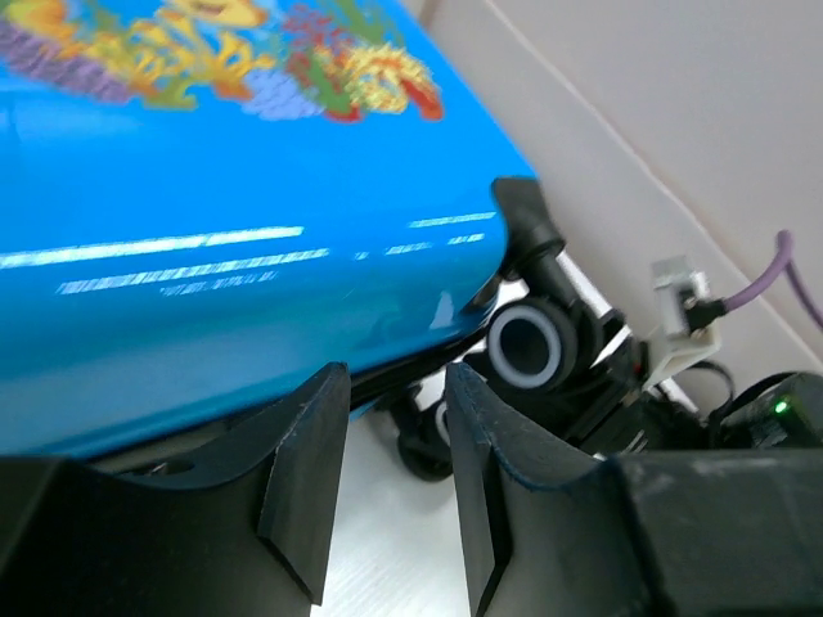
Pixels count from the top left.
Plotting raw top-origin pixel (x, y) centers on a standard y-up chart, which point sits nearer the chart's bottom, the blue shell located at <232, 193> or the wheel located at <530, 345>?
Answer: The blue shell.
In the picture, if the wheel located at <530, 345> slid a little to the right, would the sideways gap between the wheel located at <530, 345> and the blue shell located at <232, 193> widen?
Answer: Yes.
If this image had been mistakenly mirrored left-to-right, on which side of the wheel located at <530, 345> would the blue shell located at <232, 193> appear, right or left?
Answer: Right.
